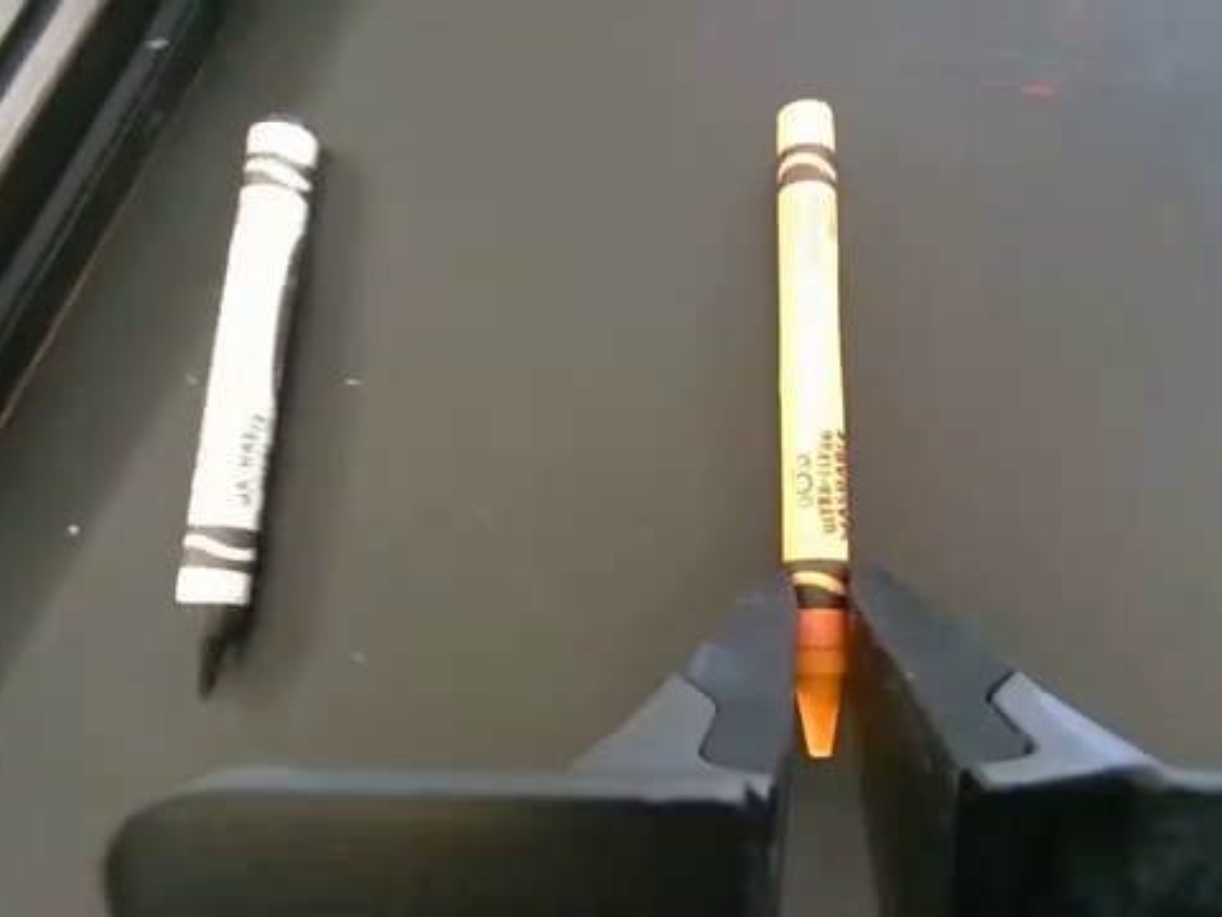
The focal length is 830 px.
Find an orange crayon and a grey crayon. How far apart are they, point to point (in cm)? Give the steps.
Orange crayon: at (810, 383), depth ~ 11.0 cm
Grey crayon: at (245, 383), depth ~ 12.3 cm
Gap across the image ~ 8.3 cm
Depth gap = 12.3 - 11.0 = 1.3 cm
Straight-line distance = sqrt(gap across the image**2 + depth gap**2) = sqrt(8.3**2 + 1.3**2) = 8.4 cm
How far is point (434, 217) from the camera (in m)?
0.134
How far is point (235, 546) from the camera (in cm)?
11.8
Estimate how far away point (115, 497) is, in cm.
12.8
